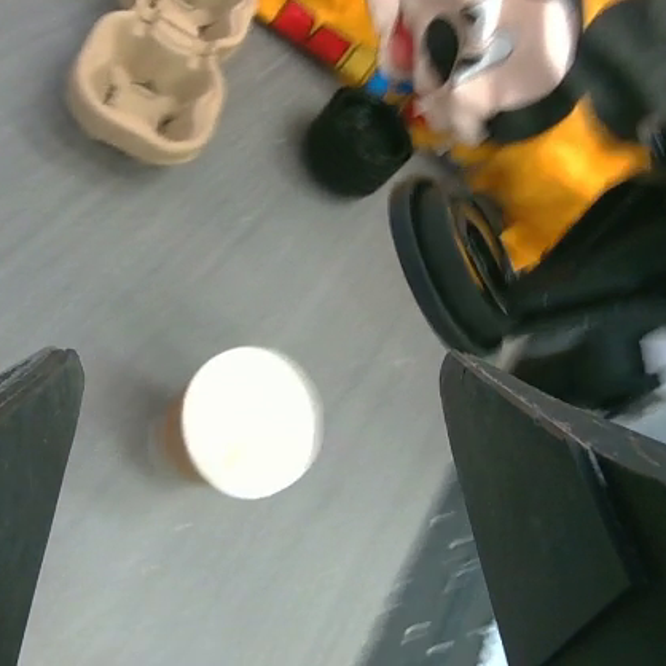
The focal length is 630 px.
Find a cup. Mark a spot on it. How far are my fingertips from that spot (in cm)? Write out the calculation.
Where the fingertips would meet: pixel (259, 363), depth ≈ 14.9 cm
Cup: pixel (242, 430), depth ≈ 36.8 cm
Forward = object depth − fingertip depth = 36.8 − 14.9 = 21.9 cm
Right of the fingertips ≈ -1.5 cm
Down from the fingertips ≈ 6.6 cm
Straight-line distance = √(forward² + right² + down²) = √(21.9² + (-1.5)² + 6.6²) = 22.9 cm
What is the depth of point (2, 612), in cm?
10.6
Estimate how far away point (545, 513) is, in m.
0.095
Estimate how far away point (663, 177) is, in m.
0.236
